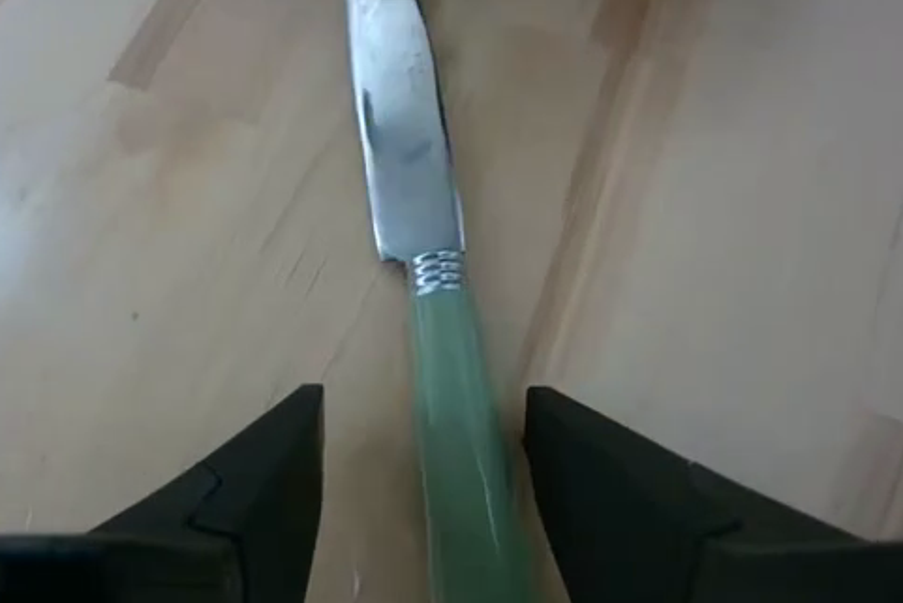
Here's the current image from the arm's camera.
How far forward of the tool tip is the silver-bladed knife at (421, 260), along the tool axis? 2.2 centimetres.
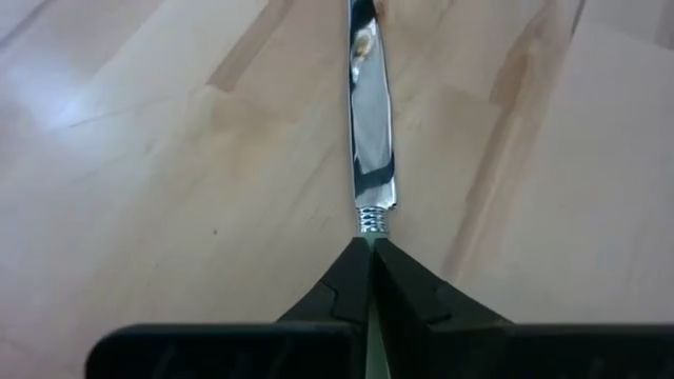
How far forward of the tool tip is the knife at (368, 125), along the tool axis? 3.7 centimetres.
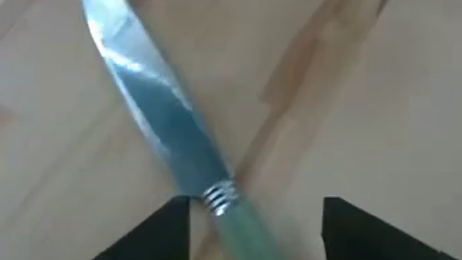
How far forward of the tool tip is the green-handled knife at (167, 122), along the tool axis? 4.5 centimetres.
